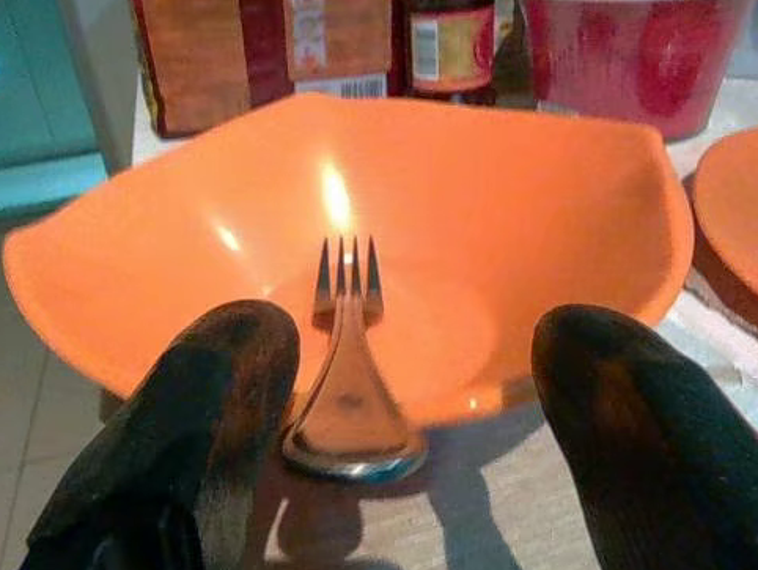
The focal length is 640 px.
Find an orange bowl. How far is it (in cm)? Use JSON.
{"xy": [153, 244], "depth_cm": 21.3}
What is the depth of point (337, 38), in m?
0.41
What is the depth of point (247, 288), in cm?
23.1
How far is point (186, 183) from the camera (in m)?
0.23
